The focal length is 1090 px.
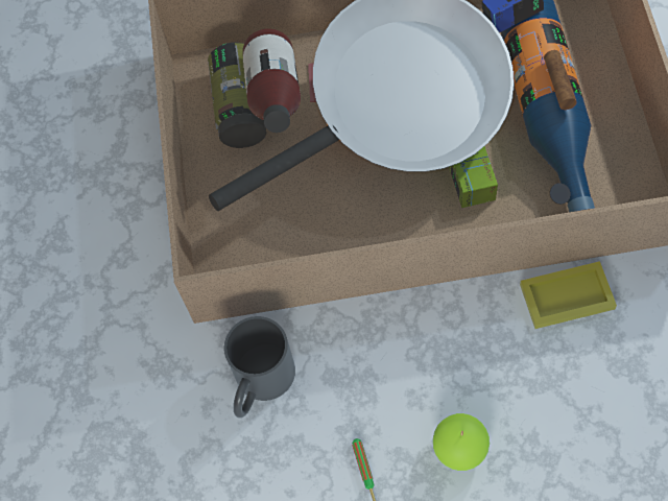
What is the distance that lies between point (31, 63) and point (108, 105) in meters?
0.135

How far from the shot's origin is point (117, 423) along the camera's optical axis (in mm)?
1256

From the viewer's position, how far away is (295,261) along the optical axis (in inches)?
47.12

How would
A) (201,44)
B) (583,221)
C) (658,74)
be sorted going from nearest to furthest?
(583,221) → (658,74) → (201,44)

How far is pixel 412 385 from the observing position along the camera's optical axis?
49.26 inches

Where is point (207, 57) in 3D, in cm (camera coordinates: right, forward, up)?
(-17.0, 146.8, 25.9)

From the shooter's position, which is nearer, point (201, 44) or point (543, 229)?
point (543, 229)

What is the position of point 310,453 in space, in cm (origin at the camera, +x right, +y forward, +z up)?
(-2.6, 122.5, -22.7)

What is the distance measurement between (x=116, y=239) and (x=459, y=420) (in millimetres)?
488

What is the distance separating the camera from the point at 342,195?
1362 millimetres

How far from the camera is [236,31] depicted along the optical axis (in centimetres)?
145.2

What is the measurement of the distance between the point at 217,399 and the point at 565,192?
0.472 m

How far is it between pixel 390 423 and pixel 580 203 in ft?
1.110

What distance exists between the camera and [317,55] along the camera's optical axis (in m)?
1.308

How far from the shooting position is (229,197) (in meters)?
1.232

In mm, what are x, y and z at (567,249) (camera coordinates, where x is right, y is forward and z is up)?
(272, 1273, 1)

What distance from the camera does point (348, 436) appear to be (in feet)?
4.037

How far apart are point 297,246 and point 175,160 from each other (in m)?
0.183

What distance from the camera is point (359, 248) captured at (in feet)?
3.931

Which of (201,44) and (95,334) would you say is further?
(201,44)

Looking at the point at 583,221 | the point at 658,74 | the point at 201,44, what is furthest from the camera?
the point at 201,44

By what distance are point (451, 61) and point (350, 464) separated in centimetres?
51.0
